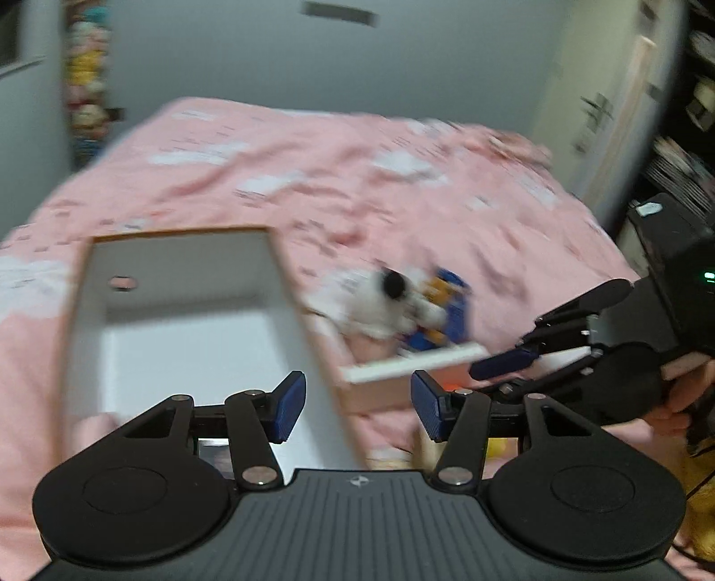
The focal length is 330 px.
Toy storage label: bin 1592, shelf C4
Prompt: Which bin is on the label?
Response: The label says bin 1592.

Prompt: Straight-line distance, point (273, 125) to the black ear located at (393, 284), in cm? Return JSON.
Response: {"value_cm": 60.8}

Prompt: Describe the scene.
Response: An open white box sits on a bed with pink and white bedding, with some soft toys beside it. A black gripper with two blue-tipped fingers is in the foreground, and a hand holds another black device on the right. A door and shelves are visible in the background.

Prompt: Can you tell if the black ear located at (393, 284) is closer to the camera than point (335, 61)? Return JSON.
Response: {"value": true}

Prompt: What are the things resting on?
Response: They are resting on a bed with pink and white bedding.

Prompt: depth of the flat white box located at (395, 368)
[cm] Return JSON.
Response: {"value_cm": 33.2}

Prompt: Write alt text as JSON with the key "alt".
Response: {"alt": "Black gripper with blue fingertips facing an open white box and soft toys on a pink bed"}

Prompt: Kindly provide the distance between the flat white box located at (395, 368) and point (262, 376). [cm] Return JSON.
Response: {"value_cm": 14.3}

